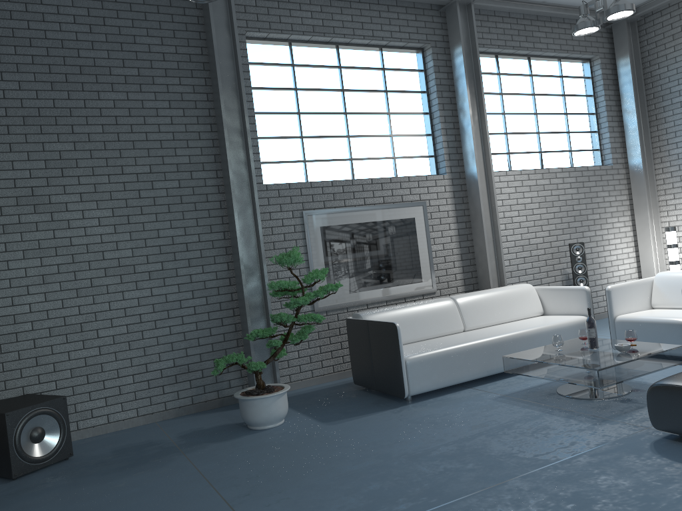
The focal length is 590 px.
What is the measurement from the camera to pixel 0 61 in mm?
4724

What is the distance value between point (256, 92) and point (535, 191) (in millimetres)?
3632

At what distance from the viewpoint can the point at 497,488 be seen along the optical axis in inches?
116

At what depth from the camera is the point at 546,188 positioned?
738cm

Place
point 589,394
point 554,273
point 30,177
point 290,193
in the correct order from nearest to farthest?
point 589,394
point 30,177
point 290,193
point 554,273

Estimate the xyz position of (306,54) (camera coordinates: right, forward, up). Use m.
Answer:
(-0.36, 6.19, 2.11)

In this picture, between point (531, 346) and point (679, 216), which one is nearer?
point (531, 346)

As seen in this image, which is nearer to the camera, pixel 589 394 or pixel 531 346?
pixel 589 394

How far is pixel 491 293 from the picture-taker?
5961mm

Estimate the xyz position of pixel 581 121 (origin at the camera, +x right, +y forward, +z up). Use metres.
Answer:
(3.26, 8.02, 1.82)

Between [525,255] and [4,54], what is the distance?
18.8ft

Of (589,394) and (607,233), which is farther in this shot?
(607,233)

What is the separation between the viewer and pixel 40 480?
12.8 ft

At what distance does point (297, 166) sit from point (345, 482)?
3.59 m

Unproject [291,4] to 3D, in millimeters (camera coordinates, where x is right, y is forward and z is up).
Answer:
(-497, 5918, 2513)

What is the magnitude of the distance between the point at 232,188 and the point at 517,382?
2966 mm

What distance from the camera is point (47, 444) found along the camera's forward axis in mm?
4194

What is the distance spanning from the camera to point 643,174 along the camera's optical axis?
7788 mm

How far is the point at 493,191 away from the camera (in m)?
6.60

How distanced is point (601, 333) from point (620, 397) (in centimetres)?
272

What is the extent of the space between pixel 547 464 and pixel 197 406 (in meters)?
3.20

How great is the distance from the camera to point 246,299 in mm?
5231

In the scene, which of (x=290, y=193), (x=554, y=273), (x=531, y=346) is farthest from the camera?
(x=554, y=273)
